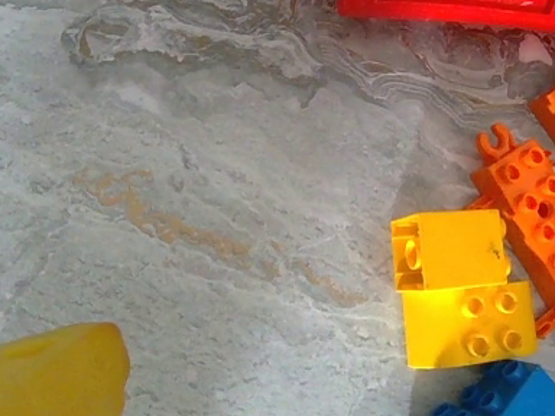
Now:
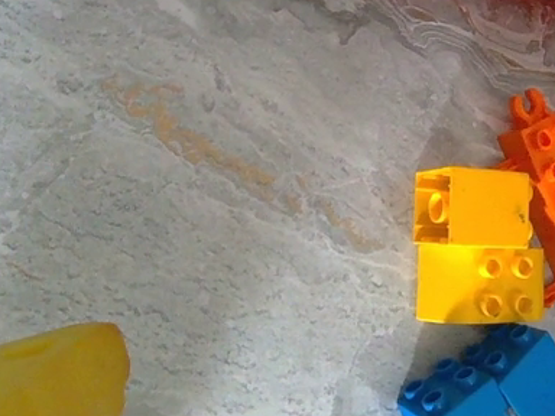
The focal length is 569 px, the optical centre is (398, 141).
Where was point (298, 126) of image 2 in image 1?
[268, 192]
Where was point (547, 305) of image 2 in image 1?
[540, 337]
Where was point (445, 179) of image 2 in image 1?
[415, 226]
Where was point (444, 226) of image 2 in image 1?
[419, 272]
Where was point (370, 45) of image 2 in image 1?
[331, 104]
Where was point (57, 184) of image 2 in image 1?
[38, 280]
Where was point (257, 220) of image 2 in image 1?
[237, 289]
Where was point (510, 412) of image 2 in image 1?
out of view
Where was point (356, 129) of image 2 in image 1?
[325, 187]
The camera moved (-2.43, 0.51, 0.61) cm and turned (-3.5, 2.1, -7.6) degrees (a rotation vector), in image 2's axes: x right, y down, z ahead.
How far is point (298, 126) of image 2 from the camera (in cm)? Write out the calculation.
Same point in image 1: (268, 192)
Lens distortion: small
Without the rotation = (268, 192) rotated by (3.5, -2.1, 7.6) degrees = (243, 138)
Disparity in x = 243 - 298 = -55 px
Pixels from centre = 243 - 398 = -155 px
Depth = (focal length * move right - pixels from centre * move ahead) / disparity = (569 * (-2.43) - (-155) * 0.61) / (-55) = (-1382.67 - (-94.55)) / (-55) = -1288.12 / (-55) = 23.4 cm
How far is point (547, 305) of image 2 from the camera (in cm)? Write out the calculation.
Same point in image 1: (540, 337)
Lens distortion: small
Without the rotation = (540, 337) rotated by (3.5, -2.1, 7.6) degrees = (491, 313)
Disparity in x = 491 - 547 = -56 px
Pixels from centre = 491 - 398 = 93 px
Depth = (focal length * move right - pixels from centre * move ahead) / disparity = (569 * (-2.43) - 93 * 0.61) / (-56) = (-1382.67 - 56.73) / (-56) = -1439.4 / (-56) = 25.7 cm
